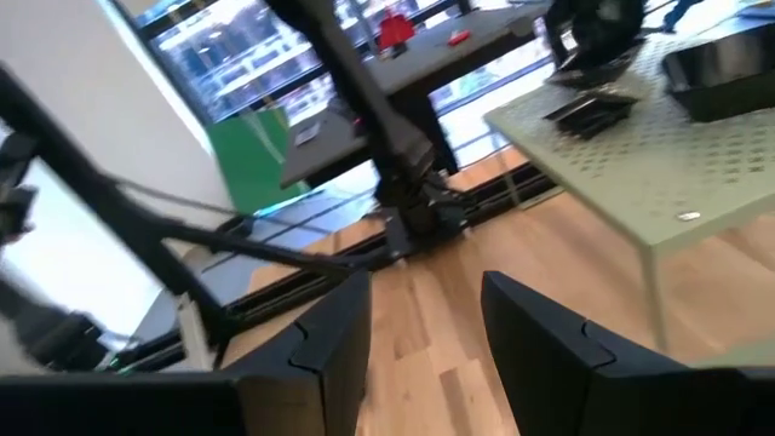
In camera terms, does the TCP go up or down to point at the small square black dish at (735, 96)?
Up.
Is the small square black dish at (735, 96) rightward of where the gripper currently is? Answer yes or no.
Yes.
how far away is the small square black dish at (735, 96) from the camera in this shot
27.5 centimeters.
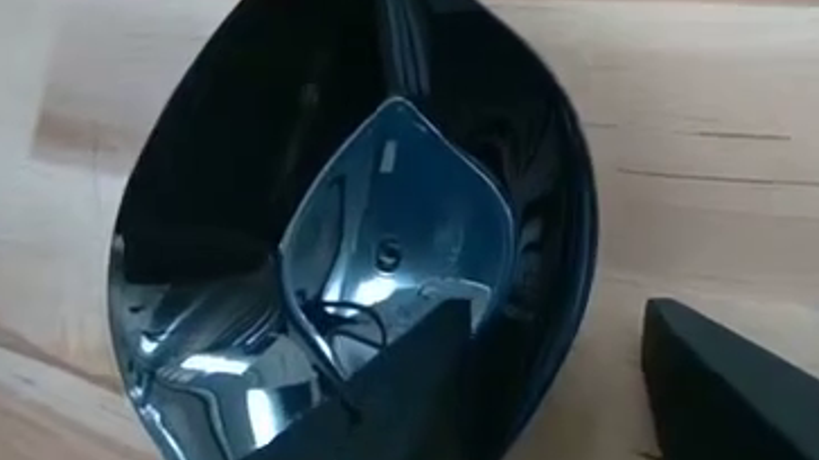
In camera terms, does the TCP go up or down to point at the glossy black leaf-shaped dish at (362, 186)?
Up.
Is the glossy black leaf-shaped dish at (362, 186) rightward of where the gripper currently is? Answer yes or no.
No.
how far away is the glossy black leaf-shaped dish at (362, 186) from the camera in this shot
13.2 centimeters.
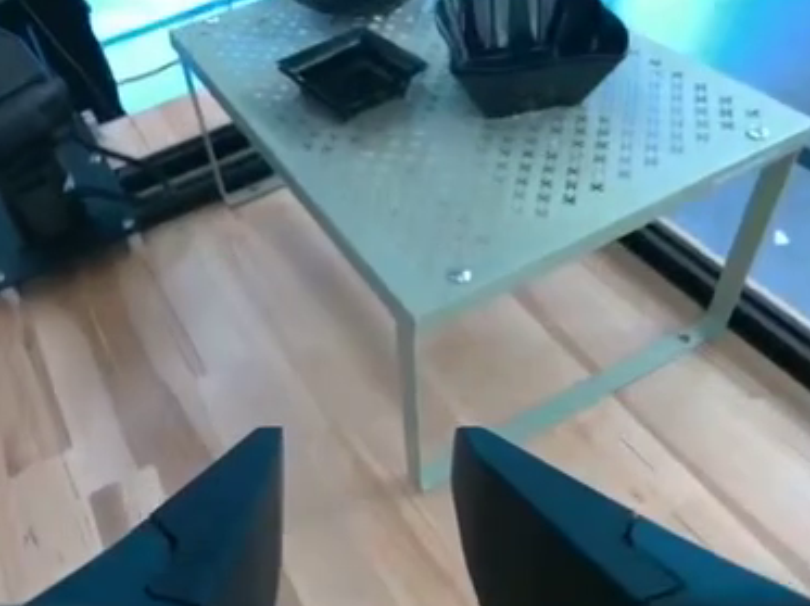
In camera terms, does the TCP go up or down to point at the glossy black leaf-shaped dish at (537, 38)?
Up.
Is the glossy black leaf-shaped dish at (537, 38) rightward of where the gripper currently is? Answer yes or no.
Yes.
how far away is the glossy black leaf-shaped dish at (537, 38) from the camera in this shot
37.9 centimeters.
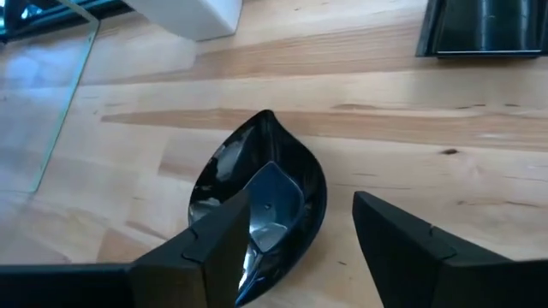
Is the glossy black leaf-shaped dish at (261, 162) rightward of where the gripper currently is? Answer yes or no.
No.
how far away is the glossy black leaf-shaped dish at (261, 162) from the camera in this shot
18.0 centimeters.
